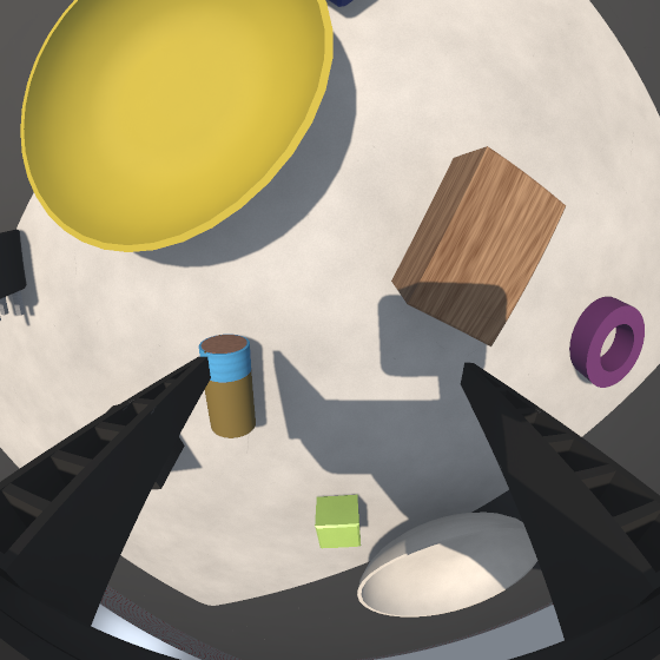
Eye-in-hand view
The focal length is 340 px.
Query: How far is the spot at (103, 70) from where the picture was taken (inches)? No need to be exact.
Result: That's 4 in.
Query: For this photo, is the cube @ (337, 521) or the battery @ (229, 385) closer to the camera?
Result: That's the battery.
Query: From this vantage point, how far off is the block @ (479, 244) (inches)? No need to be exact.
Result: Estimated at 5 in.
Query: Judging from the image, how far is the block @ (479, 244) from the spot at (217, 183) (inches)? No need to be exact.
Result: Roughly 4 in.
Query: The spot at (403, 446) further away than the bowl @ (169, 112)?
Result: Yes
